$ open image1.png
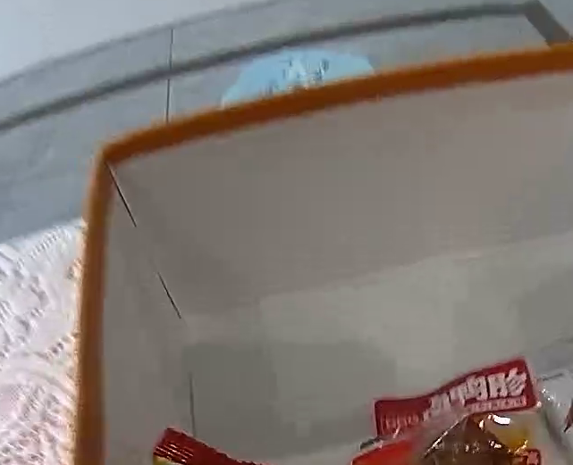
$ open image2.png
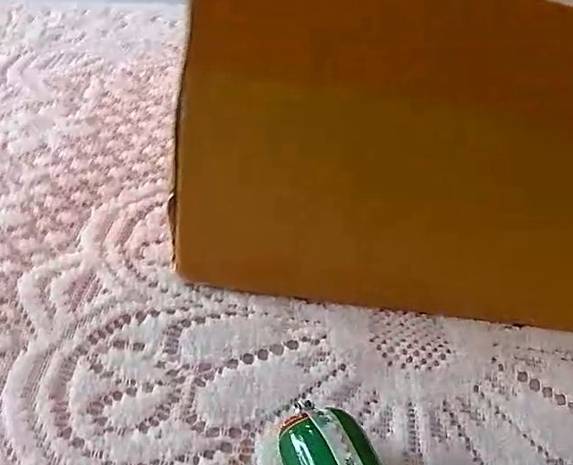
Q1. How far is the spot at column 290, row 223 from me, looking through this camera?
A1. Estimated at 20.3 cm.

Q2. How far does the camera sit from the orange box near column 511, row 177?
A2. The orange box near column 511, row 177 sits about 18.8 cm away.

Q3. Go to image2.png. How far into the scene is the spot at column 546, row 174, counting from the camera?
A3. I'd estimate 18.6 cm.

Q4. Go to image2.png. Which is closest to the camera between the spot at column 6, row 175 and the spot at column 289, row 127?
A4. I'd say the spot at column 289, row 127.

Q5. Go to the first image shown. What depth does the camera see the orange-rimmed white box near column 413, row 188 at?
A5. It's roughly 27.6 cm from the lens.

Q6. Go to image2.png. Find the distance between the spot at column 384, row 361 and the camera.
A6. 20.2 cm from the camera.

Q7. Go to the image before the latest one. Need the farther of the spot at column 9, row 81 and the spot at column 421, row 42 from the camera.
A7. The spot at column 9, row 81.

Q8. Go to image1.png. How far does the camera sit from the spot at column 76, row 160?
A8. Close to 117.9 cm.

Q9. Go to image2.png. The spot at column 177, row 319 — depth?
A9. I'd say 20.6 cm.

